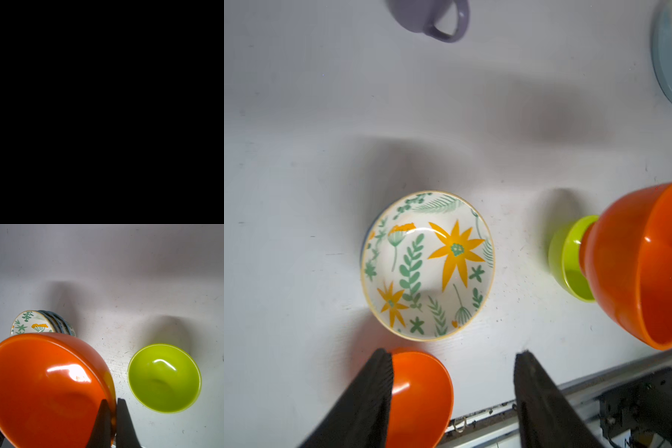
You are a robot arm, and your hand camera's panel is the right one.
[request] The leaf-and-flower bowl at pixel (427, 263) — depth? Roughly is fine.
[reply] 26 centimetres
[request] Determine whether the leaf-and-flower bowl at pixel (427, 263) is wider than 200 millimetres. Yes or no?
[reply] no
